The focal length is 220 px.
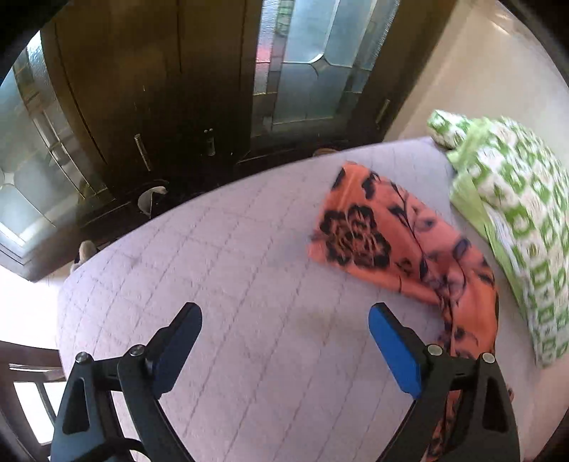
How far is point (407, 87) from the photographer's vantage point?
557mm

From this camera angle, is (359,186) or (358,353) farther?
(359,186)

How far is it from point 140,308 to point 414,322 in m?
0.22

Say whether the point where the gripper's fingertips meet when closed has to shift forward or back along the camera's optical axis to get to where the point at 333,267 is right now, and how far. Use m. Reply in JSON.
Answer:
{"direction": "forward", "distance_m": 0.036}

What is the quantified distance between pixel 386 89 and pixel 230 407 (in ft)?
2.85

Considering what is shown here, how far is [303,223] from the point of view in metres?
0.18

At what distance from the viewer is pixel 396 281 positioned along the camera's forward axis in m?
0.15

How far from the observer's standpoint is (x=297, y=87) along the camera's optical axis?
1.534ft

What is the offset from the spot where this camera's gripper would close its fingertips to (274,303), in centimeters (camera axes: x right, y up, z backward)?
(-0.6, -0.6, -1.6)

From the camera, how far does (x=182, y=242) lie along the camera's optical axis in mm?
154

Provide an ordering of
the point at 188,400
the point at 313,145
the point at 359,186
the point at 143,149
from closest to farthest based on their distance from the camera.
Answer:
1. the point at 188,400
2. the point at 359,186
3. the point at 143,149
4. the point at 313,145

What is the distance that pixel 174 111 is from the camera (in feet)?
1.21

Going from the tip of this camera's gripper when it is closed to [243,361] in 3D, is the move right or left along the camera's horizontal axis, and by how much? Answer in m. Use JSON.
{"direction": "left", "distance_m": 0.026}

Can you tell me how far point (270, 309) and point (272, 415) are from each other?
0.08m

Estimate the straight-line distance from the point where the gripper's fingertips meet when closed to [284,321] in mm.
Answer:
22

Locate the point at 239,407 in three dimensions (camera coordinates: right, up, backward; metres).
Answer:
(-0.029, -0.106, -0.111)

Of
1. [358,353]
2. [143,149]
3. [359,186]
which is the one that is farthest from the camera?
[143,149]

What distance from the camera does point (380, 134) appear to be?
76.8 cm

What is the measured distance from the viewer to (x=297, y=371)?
12.9cm

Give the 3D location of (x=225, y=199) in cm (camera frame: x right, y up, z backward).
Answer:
(-4.8, 3.7, -17.8)

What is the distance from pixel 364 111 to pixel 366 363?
77.6 centimetres

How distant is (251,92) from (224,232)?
0.43m

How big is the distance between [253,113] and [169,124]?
0.700 ft

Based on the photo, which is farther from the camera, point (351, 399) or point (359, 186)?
point (359, 186)

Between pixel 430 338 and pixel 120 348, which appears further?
pixel 430 338

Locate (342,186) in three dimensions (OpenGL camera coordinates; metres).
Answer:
(0.054, 0.053, -0.190)

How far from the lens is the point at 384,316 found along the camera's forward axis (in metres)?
0.09
